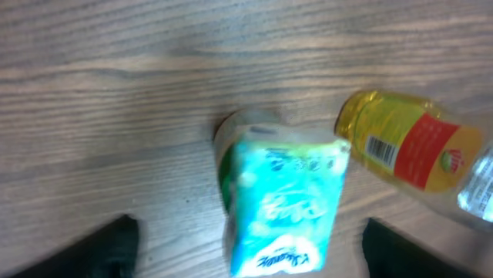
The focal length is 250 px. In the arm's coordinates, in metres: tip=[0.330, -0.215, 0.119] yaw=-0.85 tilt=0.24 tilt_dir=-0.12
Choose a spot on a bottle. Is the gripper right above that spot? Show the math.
Bottle: pixel (420, 146)
Going straight down, the gripper lands at: (239, 208)
Offset right in the image ≈ 0.113 m
Offset up in the image ≈ 0.014 m
Image right, in the arm's axes = (cos(yaw), sin(yaw)) = (cos(-0.85), sin(-0.85)) = (0.660, -0.751)
Image up, in the arm's axes = (-sin(yaw), cos(yaw)) = (0.751, 0.660)
Move = offset right * image right + offset up * image up = 0.113 * (0.660, -0.751) + 0.014 * (0.751, 0.660) = (0.085, -0.076) m
New position = tip + move = (0.330, -0.215) + (0.085, -0.076) = (0.415, -0.291) m
Length of the move = sqrt(0.085^2 + (-0.076)^2) = 0.114 m
Lined up (within 0.02 m)? 0.114 >= 0.02, so no
